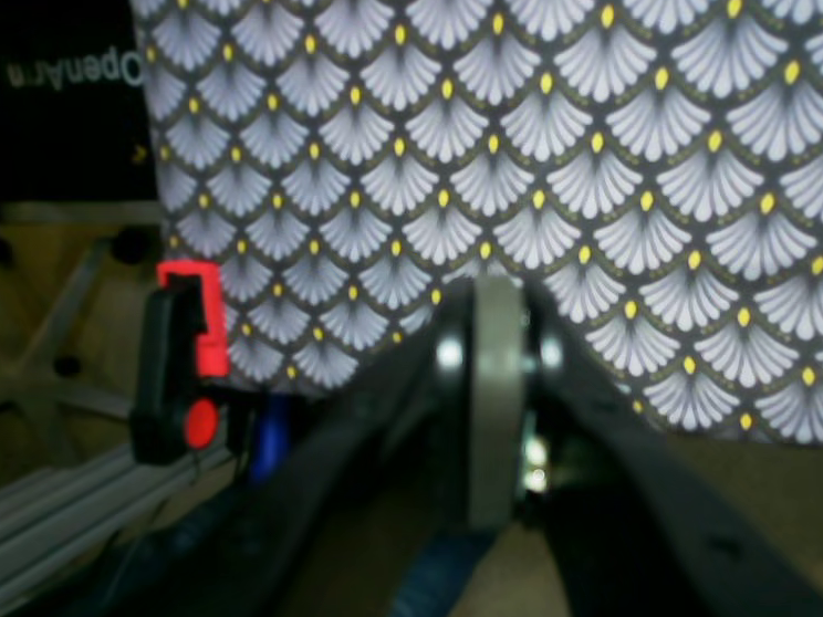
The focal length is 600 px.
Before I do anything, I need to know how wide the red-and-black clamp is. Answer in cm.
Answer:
approximately 3.9cm
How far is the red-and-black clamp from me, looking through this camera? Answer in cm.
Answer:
approximately 26.6cm
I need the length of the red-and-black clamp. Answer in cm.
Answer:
approximately 9.2cm
